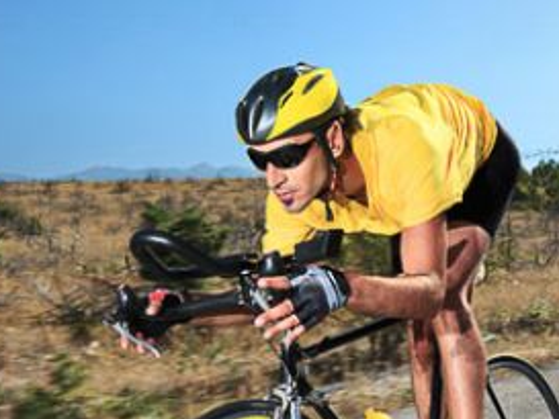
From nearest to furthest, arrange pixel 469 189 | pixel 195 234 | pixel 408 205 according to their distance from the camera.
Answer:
1. pixel 408 205
2. pixel 469 189
3. pixel 195 234

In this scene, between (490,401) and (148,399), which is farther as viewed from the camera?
(148,399)

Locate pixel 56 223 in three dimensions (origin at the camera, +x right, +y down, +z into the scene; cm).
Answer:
(-773, 51, 3108)

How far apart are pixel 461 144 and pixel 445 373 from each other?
76 cm

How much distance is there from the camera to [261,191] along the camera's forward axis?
5584cm

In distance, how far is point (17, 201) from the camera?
42.8 metres

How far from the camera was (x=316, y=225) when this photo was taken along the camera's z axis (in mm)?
2691

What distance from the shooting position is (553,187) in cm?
4211

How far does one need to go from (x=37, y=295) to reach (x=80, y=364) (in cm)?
395

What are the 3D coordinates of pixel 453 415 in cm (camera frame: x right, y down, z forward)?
(57, 68, 269)

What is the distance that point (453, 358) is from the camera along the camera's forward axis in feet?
8.86

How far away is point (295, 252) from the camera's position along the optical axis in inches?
96.7

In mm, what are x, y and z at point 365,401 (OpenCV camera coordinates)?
(627, 1373, 5938)

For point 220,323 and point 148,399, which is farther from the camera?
point 148,399

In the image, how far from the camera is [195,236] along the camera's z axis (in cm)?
1263

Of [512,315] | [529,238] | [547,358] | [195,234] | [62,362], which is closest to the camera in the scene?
[62,362]

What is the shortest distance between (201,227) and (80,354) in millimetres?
4238

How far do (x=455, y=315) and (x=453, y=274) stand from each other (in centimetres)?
14

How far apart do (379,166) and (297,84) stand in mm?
321

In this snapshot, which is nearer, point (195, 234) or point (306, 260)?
point (306, 260)

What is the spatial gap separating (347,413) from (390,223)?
11.1ft

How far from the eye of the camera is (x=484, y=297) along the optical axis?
12.9 m

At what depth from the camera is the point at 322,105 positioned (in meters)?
2.26
